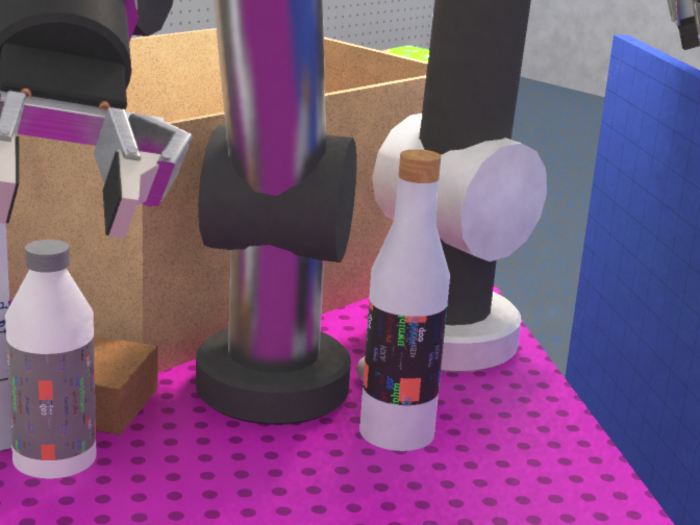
[request] Camera-wise, the bottle near column 406, row 316 or pixel column 90, row 274, which is closer?
1) the bottle near column 406, row 316
2) pixel column 90, row 274
[reply] 1)
[request] Camera-wise, pixel column 166, row 153 or pixel column 599, row 480, which is closer?
1) pixel column 166, row 153
2) pixel column 599, row 480
[reply] 1)
[request] Camera-wise, pixel column 285, row 123 or pixel column 58, row 168, which is closer?
1) pixel column 58, row 168
2) pixel column 285, row 123
[reply] 2)
[request] Find the distance between pixel column 289, row 83 and the camera.
1) 32.4 inches
2) 17.3 inches
3) 9.2 inches
4) 60.5 inches
[reply] 1)
[request] Please tell me the depth of pixel column 80, row 404 as seen from the camera.
1) 172.1 inches
2) 57.5 inches
3) 99.5 inches
4) 33.2 inches
[reply] 4)
